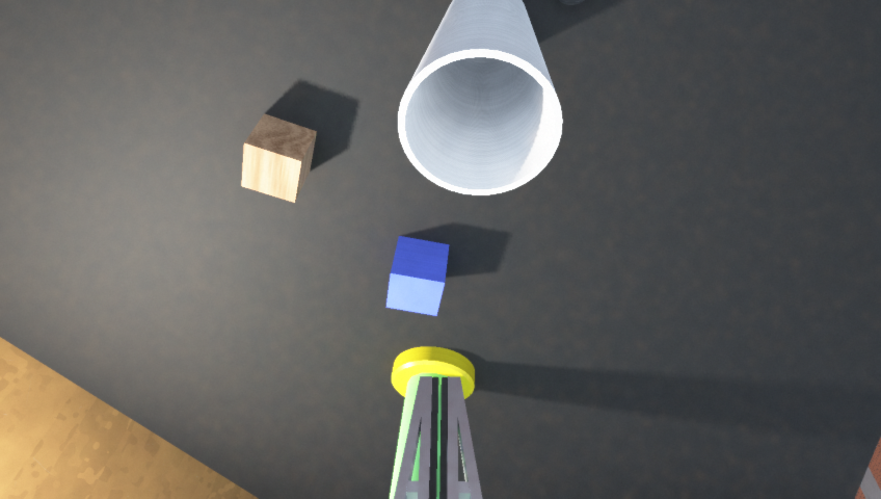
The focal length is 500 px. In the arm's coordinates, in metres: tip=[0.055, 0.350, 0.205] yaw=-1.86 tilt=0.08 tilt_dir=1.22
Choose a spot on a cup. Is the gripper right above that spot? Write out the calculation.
Cup: pixel (481, 101)
Spot straight below the gripper: (476, 42)
Error right in the picture ≈ 0.006 m
Error up in the picture ≈ -0.016 m
Picture right, in the arm's axes = (cos(yaw), sin(yaw)) = (cos(-1.86), sin(-1.86)) = (-0.285, -0.958)
Picture up, in the arm's axes = (-sin(yaw), cos(yaw)) = (0.958, -0.285)
Move = error right · picture right + error up · picture up = 0.006 · (-0.285, -0.958) + (-0.016) · (0.958, -0.285) = (-0.017, -0.001) m
New position = tip + move = (0.055, 0.350) + (-0.017, -0.001) = (0.038, 0.349) m
Distance to move = √((-0.017)² + (-0.001)²) = 0.017 m
Lined up (within 0.02 m)? 0.017 < 0.02, so yes
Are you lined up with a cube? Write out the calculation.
Cube: pixel (418, 276)
Spot straight below the gripper: (476, 42)
Error right in the picture ≈ -0.033 m
Error up in the picture ≈ -0.166 m
Picture right, in the arm's axes = (cos(yaw), sin(yaw)) = (cos(-1.86), sin(-1.86)) = (-0.285, -0.958)
Picture up, in the arm's axes = (-sin(yaw), cos(yaw)) = (0.958, -0.285)
Move = error right · picture right + error up · picture up = -0.033 · (-0.285, -0.958) + (-0.166) · (0.958, -0.285) = (-0.150, 0.079) m
New position = tip + move = (0.055, 0.350) + (-0.150, 0.079) = (-0.095, 0.429) m
Distance to move = √((-0.150)² + 0.079²) = 0.170 m
Lined up (within 0.02 m)? 0.170 ≥ 0.02, so no
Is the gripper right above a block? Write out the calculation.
Block: pixel (277, 157)
Spot straight below the gripper: (476, 42)
Error right in the picture ≈ -0.123 m
Error up in the picture ≈ -0.067 m
Picture right, in the arm's axes = (cos(yaw), sin(yaw)) = (cos(-1.86), sin(-1.86)) = (-0.285, -0.958)
Picture up, in the arm's axes = (-sin(yaw), cos(yaw)) = (0.958, -0.285)
Move = error right · picture right + error up · picture up = -0.123 · (-0.285, -0.958) + (-0.067) · (0.958, -0.285) = (-0.029, 0.137) m
New position = tip + move = (0.055, 0.350) + (-0.029, 0.137) = (0.026, 0.487) m
Distance to move = √((-0.029)² + 0.137²) = 0.140 m
Lined up (within 0.02 m)? 0.140 ≥ 0.02, so no
